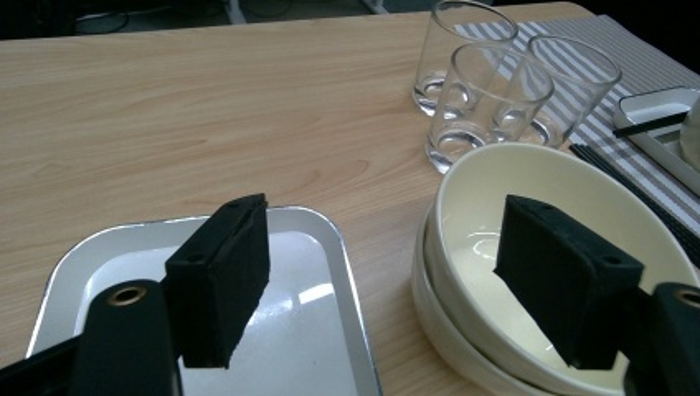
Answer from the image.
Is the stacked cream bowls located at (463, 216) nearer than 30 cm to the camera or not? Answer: yes
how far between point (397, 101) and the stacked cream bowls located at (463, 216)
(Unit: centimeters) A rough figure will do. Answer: Close to 18 cm.
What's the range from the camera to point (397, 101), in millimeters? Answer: Looks like 353 mm.
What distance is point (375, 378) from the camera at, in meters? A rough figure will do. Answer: 0.17 m, roughly.
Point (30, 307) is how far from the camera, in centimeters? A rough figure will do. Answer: Somewhere near 19 cm.
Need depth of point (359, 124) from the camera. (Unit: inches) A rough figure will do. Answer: Somewhere near 13 in.
